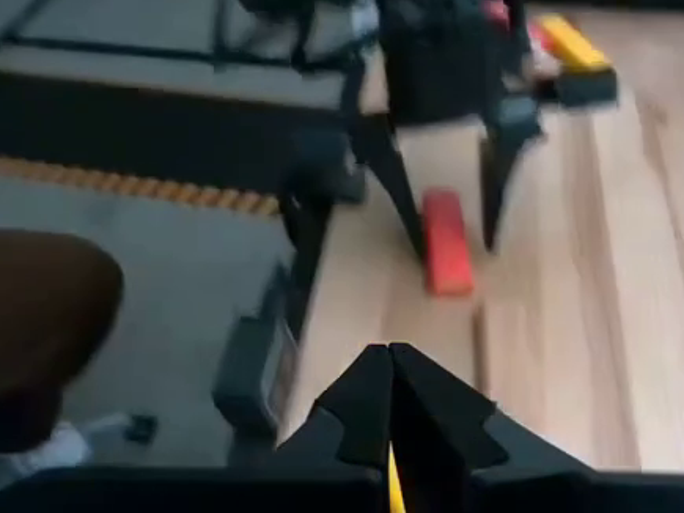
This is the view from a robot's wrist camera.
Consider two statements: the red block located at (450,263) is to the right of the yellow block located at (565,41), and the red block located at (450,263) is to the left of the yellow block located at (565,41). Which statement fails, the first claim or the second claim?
the first claim
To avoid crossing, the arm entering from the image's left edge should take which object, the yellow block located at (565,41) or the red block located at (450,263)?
the red block
